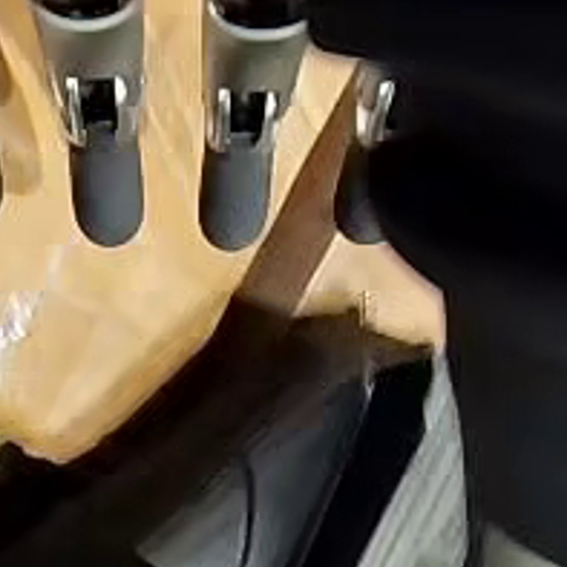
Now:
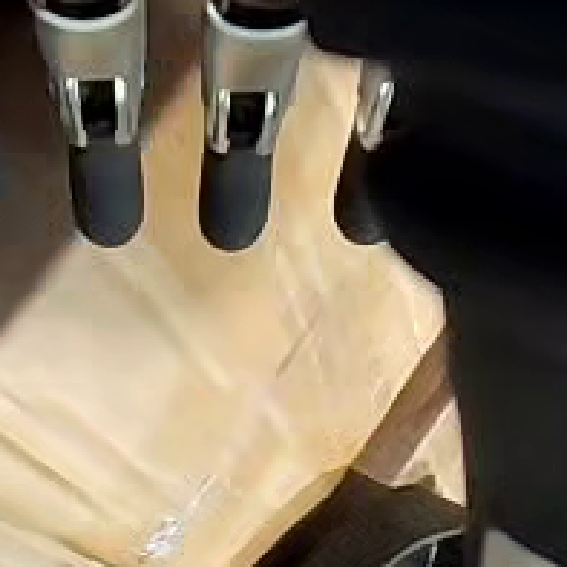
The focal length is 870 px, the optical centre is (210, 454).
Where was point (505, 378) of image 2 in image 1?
on the gripper
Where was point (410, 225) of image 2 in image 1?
on the gripper
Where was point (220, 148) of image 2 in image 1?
on the gripper
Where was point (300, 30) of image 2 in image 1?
on the gripper
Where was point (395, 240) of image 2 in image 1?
on the gripper
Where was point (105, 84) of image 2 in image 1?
on the gripper
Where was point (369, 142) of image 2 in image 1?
on the gripper
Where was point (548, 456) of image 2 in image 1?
on the gripper
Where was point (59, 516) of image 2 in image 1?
out of view
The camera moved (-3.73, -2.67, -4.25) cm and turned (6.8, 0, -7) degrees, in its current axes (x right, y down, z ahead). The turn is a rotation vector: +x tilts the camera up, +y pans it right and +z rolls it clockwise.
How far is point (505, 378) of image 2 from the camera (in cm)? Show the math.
Same point in image 1: it moves with the camera, so can't triangulate
Estimated depth ≈ 6.9 cm
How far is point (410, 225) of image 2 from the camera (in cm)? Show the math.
Same point in image 1: it moves with the camera, so can't triangulate
Estimated depth ≈ 6.8 cm
